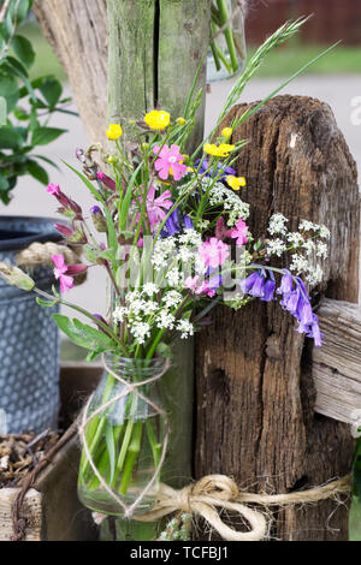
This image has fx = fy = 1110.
| the bluebell flower at (288,299) longest visible dimension | 6.3cm |
| the green leaf at (105,208) vs the glass jar at (124,438) bigger | the glass jar |
| the bluebell flower at (288,299) depth | 75.1cm |
| the white flower cluster at (152,313) width across | 5.3cm |
| grip width for the glass jar at (124,438) | 5.7cm |
